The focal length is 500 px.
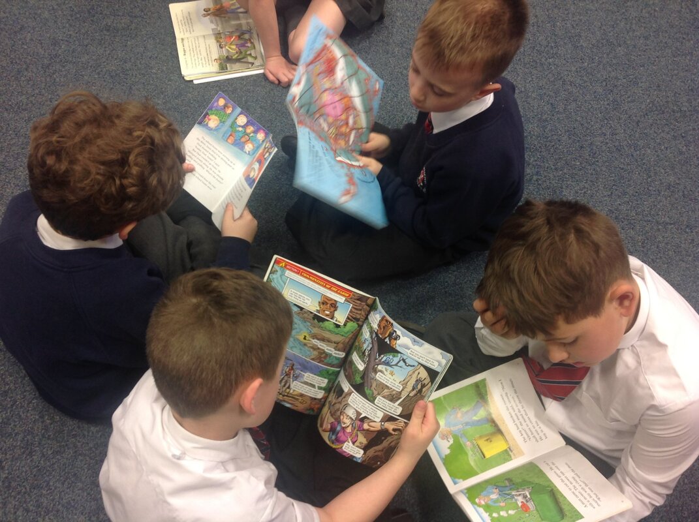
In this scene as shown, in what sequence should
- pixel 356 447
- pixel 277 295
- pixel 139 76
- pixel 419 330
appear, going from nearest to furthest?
pixel 277 295
pixel 356 447
pixel 419 330
pixel 139 76

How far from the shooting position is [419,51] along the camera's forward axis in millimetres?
817

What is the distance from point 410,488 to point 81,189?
797 mm

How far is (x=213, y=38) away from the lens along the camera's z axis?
4.57 ft

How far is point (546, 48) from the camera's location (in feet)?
4.82

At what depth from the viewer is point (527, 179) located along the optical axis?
1318 millimetres

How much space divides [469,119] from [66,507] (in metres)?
1.03

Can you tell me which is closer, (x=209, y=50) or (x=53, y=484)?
(x=53, y=484)

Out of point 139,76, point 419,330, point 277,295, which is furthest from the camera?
point 139,76

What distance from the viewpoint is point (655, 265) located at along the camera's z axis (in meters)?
1.24

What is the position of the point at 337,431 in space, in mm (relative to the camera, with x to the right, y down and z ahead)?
(-20, 297, 865)

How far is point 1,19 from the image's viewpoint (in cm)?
138

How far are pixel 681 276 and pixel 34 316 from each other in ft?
4.52

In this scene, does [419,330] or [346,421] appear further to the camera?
[419,330]

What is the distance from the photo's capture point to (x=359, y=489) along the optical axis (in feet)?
2.47

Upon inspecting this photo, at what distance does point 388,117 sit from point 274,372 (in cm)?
91

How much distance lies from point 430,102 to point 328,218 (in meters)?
0.34

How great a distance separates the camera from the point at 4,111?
4.19 feet

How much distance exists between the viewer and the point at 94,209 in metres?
0.69

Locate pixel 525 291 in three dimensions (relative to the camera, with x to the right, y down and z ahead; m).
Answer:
(0.24, 0.04, 0.68)

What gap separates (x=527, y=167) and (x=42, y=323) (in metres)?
1.16

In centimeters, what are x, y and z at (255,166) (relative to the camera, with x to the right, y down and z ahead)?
(-20, -20, 106)

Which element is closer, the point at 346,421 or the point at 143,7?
the point at 346,421
